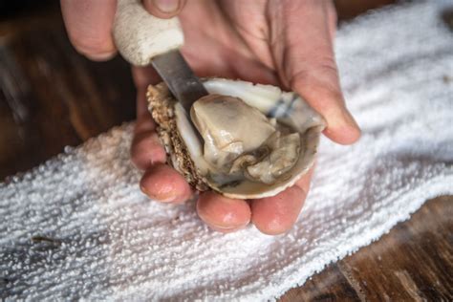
Depth of the point at <313, 31> from the viewer (m)?

approximately 0.395m

Report the depth value at the oyster @ <237, 138>. I need it in m.

approximately 0.364m

What's the distance to the point at <437, 101> from the camera position (m)?

approximately 0.444m

What's the length of the vector from the point at <313, 31> to the open oyster shell @ <252, 96> (m)?

approximately 0.044m

If I'm looking through this camera, how far away is the oyster knife @ <179, 77> (m)?

approximately 0.382m

Tell me how far into the scene the point at <256, 38> sits, measured from the camera. I need it in m.

approximately 0.429m

